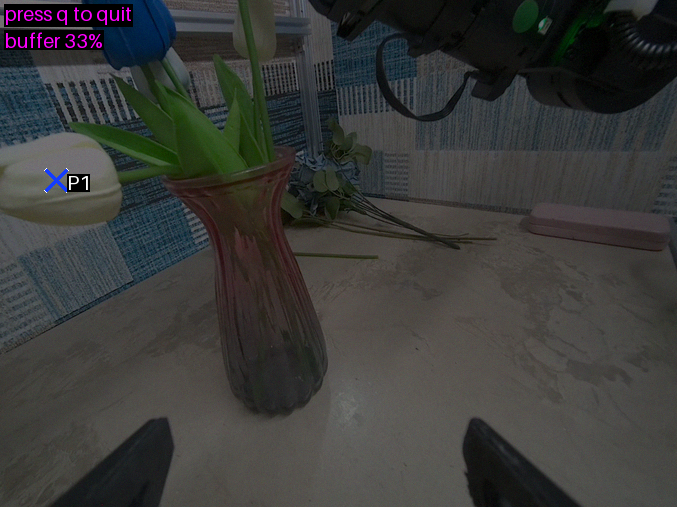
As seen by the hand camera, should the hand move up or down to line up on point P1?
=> up
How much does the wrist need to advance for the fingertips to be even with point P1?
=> 0.061 metres
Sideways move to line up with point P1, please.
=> 0.100 metres left
